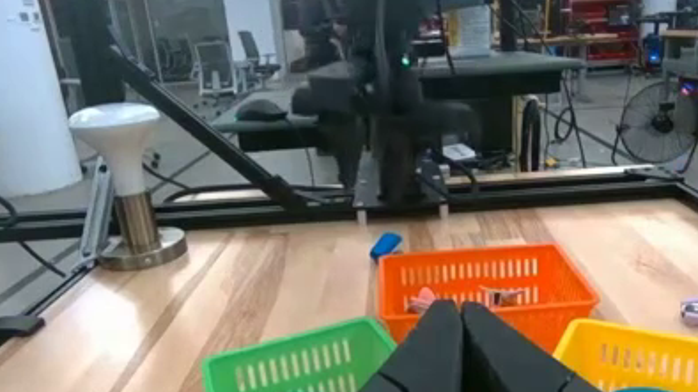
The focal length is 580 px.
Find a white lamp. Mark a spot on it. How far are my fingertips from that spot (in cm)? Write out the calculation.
Where the fingertips would meet: pixel (461, 324), depth: about 10.9 cm
White lamp: pixel (110, 126), depth: about 59.6 cm
Ahead = object depth - fingertip depth = 59.6 - 10.9 = 48.7 cm
Right of the fingertips: about -31.8 cm
Down from the fingertips: about -12.3 cm
Total distance = sqrt(ahead^2 + right^2 + down^2) = sqrt(48.7^2 + (-31.8)^2 + (-12.3)^2) = 59.4 cm
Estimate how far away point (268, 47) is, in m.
4.06
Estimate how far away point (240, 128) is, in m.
1.13
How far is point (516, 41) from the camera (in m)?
1.48
